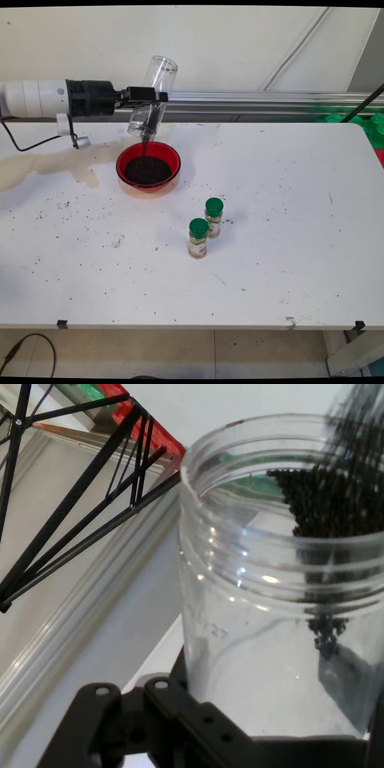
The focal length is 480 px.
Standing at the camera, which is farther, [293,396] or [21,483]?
[21,483]

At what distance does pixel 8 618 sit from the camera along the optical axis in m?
1.50

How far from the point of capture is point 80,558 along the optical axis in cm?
125.6

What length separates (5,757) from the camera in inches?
42.00

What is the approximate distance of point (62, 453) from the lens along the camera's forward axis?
2.19m

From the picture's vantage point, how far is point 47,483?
2.13m

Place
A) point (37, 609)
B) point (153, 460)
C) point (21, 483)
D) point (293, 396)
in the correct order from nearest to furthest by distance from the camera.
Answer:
point (293, 396), point (153, 460), point (37, 609), point (21, 483)

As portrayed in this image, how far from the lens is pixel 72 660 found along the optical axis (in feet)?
3.52

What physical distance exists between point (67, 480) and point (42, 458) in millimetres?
601

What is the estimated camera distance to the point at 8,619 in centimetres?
149.5

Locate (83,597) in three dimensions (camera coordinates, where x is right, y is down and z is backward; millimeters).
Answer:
(-242, 47, -1064)

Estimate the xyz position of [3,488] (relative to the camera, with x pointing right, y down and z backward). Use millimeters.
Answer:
(-326, -152, -831)

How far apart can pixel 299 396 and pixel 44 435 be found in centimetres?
248.6

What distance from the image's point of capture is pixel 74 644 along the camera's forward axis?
1.08m

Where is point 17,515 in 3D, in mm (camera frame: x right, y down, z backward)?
(-806, -284, -2223)

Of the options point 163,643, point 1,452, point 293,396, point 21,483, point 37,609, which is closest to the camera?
point 293,396

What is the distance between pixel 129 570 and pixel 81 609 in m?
0.14

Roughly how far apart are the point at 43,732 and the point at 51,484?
4.369 ft

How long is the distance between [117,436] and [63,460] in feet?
4.47

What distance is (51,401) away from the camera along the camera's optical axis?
4.014ft

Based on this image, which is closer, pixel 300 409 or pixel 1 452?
pixel 300 409

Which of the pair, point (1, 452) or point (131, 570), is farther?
point (1, 452)

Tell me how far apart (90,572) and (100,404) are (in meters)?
0.38
